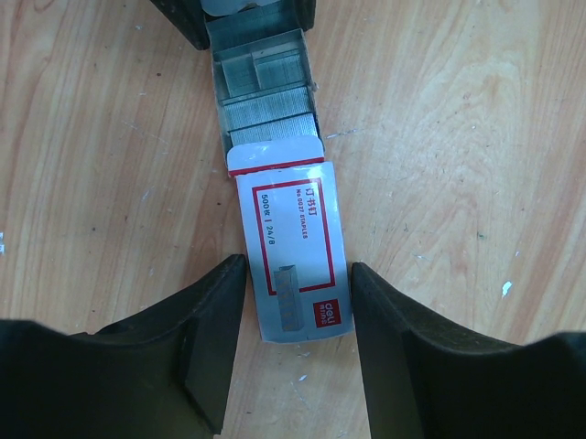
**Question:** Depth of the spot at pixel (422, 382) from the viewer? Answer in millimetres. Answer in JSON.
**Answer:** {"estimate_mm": 61}

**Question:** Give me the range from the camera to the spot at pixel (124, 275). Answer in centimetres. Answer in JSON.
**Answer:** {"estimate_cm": 15.4}

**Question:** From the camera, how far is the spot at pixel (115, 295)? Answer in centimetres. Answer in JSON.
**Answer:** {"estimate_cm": 15.4}

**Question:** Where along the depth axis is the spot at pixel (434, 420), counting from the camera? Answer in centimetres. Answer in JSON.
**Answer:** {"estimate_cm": 6.2}

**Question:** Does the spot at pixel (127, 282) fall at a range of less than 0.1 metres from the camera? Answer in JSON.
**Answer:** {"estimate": false}

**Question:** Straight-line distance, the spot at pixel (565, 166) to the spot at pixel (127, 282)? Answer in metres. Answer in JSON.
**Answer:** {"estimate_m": 0.193}

